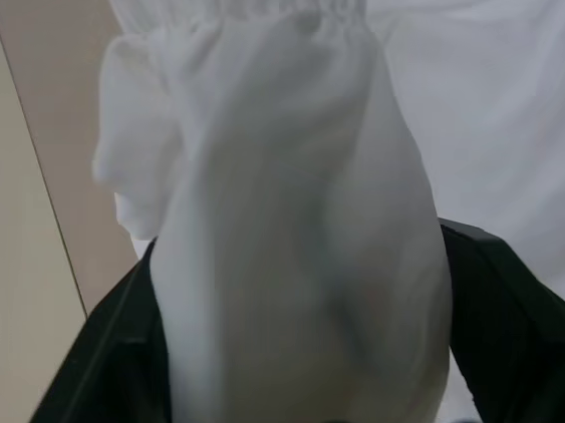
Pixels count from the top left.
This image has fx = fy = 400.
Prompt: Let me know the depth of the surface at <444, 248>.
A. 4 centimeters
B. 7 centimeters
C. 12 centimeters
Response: B

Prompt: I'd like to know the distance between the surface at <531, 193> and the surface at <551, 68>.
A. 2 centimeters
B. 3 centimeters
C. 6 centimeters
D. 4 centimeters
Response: C

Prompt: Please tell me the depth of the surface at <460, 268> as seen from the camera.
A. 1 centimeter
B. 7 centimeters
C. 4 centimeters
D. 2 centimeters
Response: B

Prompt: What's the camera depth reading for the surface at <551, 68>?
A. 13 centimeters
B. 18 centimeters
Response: B

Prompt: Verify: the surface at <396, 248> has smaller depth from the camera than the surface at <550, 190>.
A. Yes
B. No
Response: A

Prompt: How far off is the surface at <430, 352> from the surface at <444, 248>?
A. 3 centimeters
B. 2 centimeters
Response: B

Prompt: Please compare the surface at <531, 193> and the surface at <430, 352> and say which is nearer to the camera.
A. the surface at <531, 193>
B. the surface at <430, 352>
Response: B

